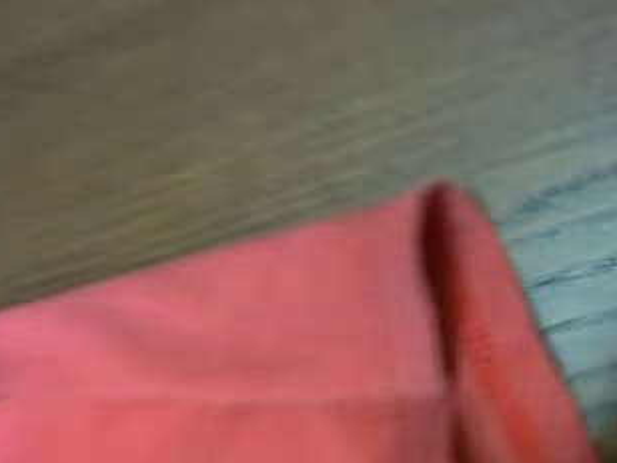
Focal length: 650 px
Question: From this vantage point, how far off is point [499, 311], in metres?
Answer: It's roughly 0.148 metres from the lens.

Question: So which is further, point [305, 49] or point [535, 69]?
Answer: Point [305, 49] is more distant.

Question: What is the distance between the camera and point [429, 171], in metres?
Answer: I'd say 0.163 metres.

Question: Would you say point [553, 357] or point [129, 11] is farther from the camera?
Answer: Point [129, 11] is further.

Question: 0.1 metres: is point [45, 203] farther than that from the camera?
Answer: Yes.

